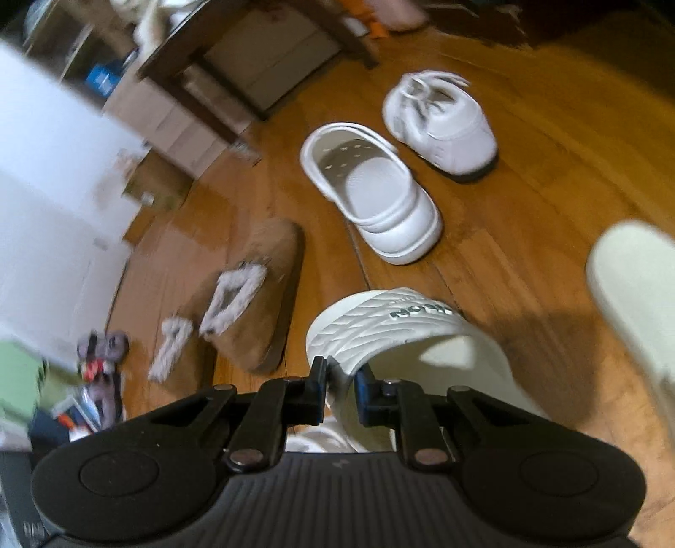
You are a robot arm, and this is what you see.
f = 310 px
Is the surface at (203, 119) more distant from the camera than 0.3 m?
yes
Is the surface at (464, 47) or the surface at (179, 161) the nearer one?
surface at (464, 47)
Assess if the surface at (452, 87) is at a larger distance from the camera than the surface at (403, 114).
no
From where the camera sits, does the surface at (256, 170) lie nearer than the surface at (306, 52)?
yes
